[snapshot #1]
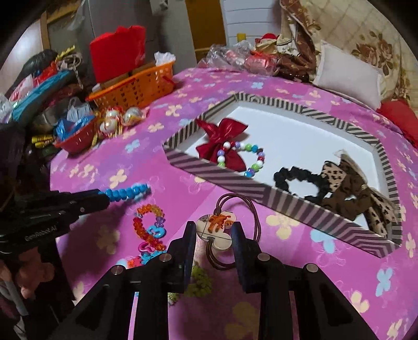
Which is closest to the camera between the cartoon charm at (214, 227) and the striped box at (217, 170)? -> the cartoon charm
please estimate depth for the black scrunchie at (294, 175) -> about 7.0 inches
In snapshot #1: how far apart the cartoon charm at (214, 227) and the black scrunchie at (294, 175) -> about 4.7 inches
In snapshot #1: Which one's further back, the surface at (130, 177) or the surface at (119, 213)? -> the surface at (130, 177)
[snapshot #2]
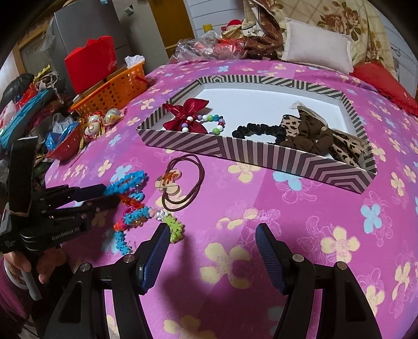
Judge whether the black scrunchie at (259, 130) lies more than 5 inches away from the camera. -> yes
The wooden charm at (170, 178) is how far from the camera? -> about 7.6 inches
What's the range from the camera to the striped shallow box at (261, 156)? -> about 6.4 inches
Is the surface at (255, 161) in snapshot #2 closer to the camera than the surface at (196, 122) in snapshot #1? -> yes
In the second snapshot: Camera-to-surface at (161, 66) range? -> about 26.5 inches
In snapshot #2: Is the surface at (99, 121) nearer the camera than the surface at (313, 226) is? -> no
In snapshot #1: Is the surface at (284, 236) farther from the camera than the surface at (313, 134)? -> no
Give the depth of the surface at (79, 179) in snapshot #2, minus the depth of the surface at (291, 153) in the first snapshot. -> 1.8 inches
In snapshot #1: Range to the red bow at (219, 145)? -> about 8.5 inches
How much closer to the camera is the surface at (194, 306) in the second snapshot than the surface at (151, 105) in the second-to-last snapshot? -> 13.5 inches
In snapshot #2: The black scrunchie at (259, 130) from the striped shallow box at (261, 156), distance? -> about 2.5 inches
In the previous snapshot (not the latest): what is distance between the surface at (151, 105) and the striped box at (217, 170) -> about 16.5 inches
